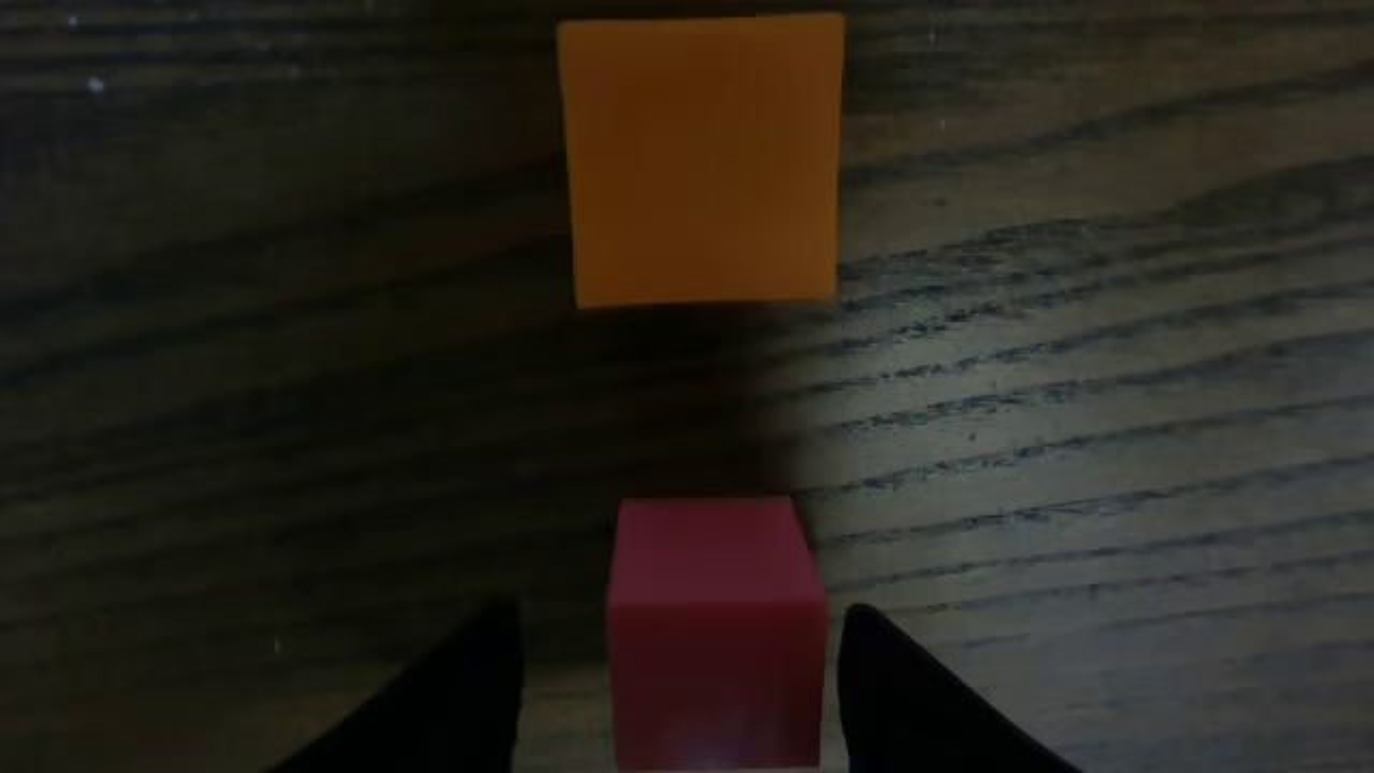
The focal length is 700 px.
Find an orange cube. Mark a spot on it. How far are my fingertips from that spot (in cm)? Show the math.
Where the fingertips would meet: at (673, 645), depth: about 9.6 cm
Orange cube: at (698, 95), depth: about 6.3 cm
Ahead = object depth - fingertip depth = 6.3 - 9.6 = -3.3 cm
Right of the fingertips: about 0.2 cm
Down from the fingertips: about -6.2 cm
Distance = sqrt(ahead^2 + right^2 + down^2) = sqrt((-3.3)^2 + 0.2^2 + (-6.2)^2) = 7.0 cm
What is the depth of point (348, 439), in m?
0.100
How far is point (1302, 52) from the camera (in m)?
0.086
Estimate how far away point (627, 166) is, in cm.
6.5
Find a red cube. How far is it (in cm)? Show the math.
Location: (718, 593)
Opposite edges: (608, 636), (825, 632)
Span in the image = sqrt((825 - 608)^2 + (636 - 632)^2) = 217 px
Real span: about 2.5 cm
Depth = focal length * real span / span in the image = 700 * 2.5 / 217 = 8.1 cm
